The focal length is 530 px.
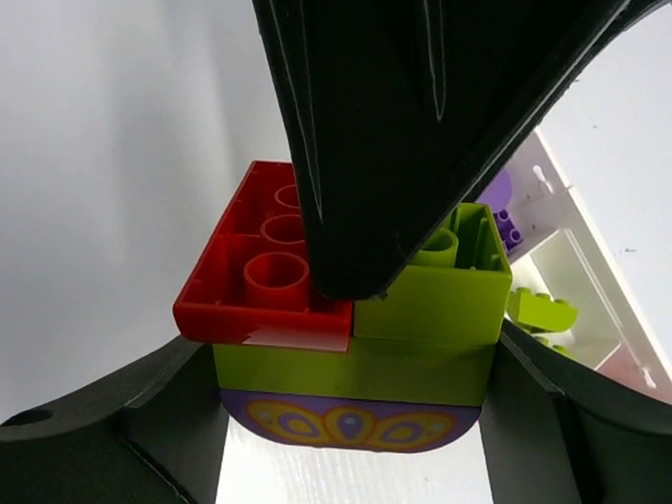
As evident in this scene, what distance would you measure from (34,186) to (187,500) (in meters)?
0.219

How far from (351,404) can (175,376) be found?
0.043 m

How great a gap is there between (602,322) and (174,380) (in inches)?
12.76

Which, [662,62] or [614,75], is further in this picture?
[662,62]

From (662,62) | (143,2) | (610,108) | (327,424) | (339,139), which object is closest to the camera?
(339,139)

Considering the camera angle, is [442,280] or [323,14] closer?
[323,14]

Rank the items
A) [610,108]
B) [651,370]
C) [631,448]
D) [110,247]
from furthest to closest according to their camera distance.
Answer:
[610,108] → [651,370] → [110,247] → [631,448]

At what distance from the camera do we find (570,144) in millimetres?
407

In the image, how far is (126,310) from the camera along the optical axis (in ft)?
0.892

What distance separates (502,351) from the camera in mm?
112

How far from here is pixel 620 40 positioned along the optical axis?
455mm

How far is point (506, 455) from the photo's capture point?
0.360 feet

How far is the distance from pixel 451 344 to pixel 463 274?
0.017m

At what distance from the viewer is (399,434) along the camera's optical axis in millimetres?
125

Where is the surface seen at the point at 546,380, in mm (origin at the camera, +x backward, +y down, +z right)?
(-90, 23, 37)

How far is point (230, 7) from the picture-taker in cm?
32.3

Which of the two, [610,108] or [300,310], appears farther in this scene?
[610,108]

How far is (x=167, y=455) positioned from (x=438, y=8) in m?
0.085

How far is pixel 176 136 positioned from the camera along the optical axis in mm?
298

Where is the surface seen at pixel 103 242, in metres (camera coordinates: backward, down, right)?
(-0.274, -0.005, -0.119)

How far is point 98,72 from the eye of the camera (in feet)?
0.947

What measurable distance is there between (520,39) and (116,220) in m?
0.251

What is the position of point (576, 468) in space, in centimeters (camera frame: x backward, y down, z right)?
(-7.4, 3.2, 3.5)
